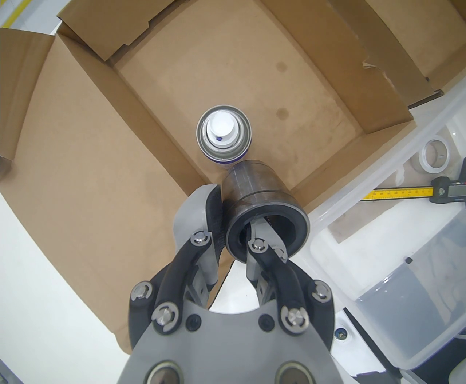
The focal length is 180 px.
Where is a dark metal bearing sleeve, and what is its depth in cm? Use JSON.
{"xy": [253, 191], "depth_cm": 12.1}
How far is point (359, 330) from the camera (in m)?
0.61
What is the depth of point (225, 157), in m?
0.14
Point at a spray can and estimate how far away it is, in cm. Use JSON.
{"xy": [224, 135], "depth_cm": 11.5}
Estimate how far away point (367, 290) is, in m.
0.24
